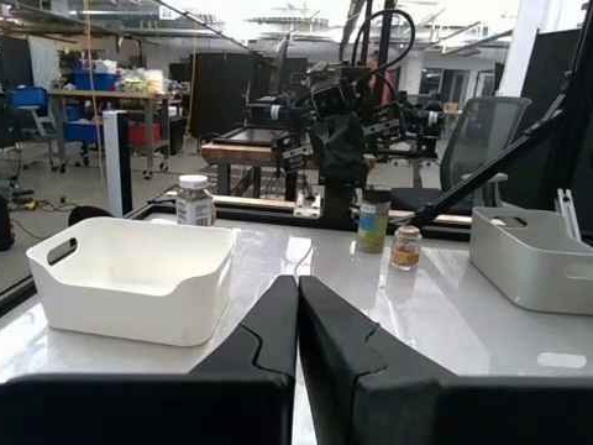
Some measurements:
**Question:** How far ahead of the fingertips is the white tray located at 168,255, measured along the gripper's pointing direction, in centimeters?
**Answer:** 35 cm

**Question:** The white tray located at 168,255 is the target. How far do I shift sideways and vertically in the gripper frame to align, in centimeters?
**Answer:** Left: 13 cm, then down: 15 cm

